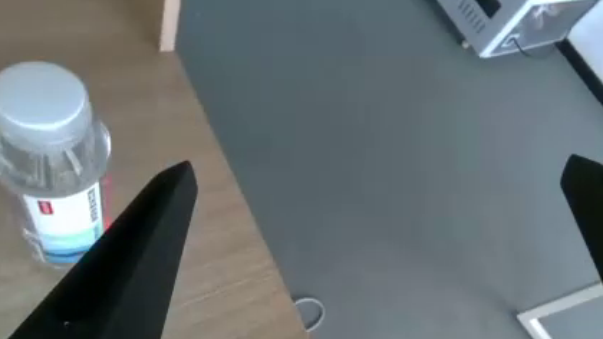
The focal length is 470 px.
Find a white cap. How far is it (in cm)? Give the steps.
Position in the image: (36, 92)
Opposite edges: (40, 62), (40, 151)
Size in the image = 151 - 62 = 89 px
Actual size ≈ 4.3 cm
Distance = focal length · actual size / size in the image = 470 · 4.3 / 89 = 22.7 cm
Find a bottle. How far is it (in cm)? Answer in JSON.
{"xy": [49, 142], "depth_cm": 22.1}
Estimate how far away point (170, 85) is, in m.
0.50
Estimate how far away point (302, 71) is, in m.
1.62
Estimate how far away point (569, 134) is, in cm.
216.9
